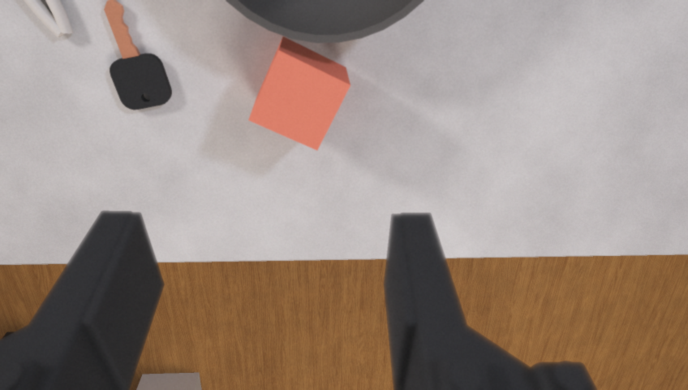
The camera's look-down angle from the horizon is 63°.
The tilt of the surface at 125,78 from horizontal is 0°.
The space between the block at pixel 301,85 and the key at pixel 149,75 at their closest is 3.8 cm.
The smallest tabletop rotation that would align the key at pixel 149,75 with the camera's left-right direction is 80°.
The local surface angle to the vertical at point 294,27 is 14°.
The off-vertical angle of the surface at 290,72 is 90°.
